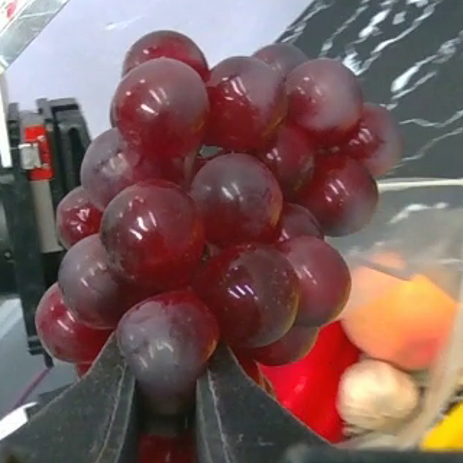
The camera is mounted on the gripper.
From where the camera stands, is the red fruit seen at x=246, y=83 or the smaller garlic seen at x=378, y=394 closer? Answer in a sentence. Of the red fruit seen at x=246, y=83 and the smaller garlic seen at x=378, y=394, nearest the camera position is the red fruit.
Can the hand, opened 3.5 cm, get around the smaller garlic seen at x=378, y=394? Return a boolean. False
